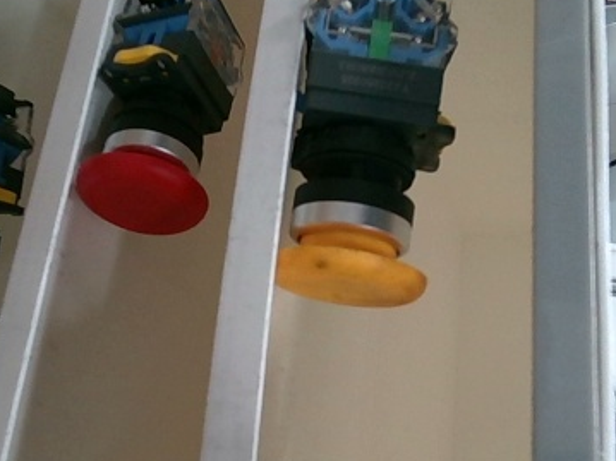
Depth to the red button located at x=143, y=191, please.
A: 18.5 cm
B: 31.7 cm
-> A
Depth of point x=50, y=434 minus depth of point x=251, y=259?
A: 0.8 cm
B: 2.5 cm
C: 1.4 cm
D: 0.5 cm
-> B
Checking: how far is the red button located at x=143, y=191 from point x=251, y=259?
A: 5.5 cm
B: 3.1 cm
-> A
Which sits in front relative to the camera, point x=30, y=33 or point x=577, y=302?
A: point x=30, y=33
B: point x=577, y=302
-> B
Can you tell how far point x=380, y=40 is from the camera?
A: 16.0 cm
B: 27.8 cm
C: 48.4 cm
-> A
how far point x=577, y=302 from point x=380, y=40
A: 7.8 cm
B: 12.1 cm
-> A
